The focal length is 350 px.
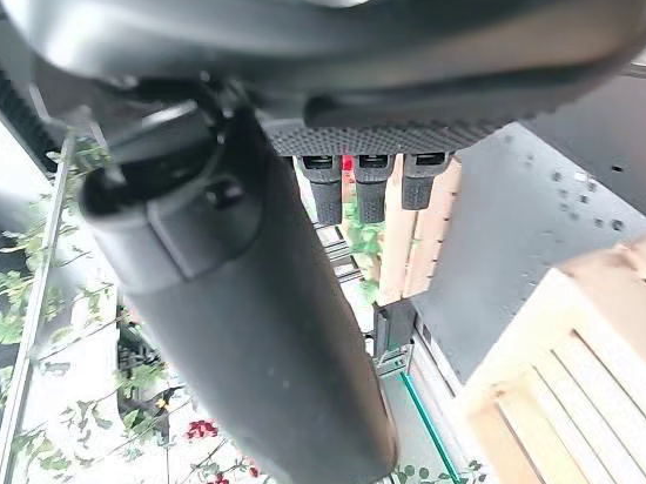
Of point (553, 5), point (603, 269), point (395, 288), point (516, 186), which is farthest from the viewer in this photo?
point (395, 288)

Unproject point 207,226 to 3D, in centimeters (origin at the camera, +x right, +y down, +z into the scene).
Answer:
(-1.7, -0.2, 5.2)

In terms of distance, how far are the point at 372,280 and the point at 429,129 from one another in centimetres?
84.4

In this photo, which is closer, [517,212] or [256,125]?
[256,125]

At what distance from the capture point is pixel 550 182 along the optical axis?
45.4 centimetres

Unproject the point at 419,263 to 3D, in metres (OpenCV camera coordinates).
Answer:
(0.219, 0.049, 0.795)

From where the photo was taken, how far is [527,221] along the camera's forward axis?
0.509m

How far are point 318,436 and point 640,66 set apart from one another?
0.680 meters

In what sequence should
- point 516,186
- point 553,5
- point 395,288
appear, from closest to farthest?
point 553,5 < point 516,186 < point 395,288

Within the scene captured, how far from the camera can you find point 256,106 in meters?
0.059

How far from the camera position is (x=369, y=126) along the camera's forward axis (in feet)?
0.219

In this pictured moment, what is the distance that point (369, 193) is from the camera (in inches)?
6.49

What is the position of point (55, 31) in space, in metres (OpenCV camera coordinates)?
(-0.034, -0.027, 0.046)

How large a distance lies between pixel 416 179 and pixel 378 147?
7.1 centimetres

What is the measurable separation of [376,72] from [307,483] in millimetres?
90

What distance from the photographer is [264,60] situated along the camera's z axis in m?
0.048

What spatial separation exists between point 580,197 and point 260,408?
1.579 ft

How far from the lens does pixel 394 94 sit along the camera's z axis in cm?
5.5

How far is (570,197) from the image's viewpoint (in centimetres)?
43.2

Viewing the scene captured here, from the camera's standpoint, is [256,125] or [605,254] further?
[605,254]

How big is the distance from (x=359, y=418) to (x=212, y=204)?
6.0 centimetres

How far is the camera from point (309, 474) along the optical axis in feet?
0.265

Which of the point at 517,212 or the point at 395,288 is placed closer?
the point at 517,212
